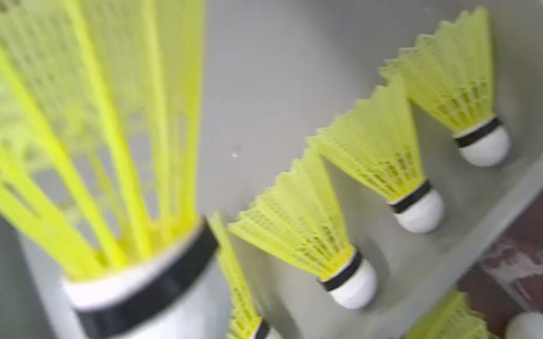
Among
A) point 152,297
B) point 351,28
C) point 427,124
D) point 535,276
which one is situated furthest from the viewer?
point 351,28

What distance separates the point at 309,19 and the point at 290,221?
0.504ft

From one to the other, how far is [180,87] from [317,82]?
0.229 meters

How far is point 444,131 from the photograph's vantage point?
26.2 centimetres

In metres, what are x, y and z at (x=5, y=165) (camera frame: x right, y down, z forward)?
(-0.035, -0.001, 0.056)

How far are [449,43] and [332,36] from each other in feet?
0.301

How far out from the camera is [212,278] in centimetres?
7.2

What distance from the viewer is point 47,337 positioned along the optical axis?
10.03 inches

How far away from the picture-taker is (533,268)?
0.238m

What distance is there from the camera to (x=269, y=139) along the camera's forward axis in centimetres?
27.6

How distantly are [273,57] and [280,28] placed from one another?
0.023 meters

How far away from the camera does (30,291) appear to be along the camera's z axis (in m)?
0.265

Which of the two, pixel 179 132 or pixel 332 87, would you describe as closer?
pixel 179 132

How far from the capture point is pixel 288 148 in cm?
27.3

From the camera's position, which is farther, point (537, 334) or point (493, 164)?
point (493, 164)

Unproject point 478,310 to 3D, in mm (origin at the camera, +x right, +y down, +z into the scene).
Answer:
(111, 69, 235)

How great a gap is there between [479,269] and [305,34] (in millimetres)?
178

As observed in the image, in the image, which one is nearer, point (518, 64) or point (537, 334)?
point (537, 334)

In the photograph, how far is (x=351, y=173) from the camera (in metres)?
0.238

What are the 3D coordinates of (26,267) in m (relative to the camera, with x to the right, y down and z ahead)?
(-0.154, 0.056, 0.270)

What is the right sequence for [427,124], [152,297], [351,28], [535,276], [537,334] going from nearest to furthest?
[152,297]
[537,334]
[535,276]
[427,124]
[351,28]

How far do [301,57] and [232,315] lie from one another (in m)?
0.237

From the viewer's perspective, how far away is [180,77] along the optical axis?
0.210 ft
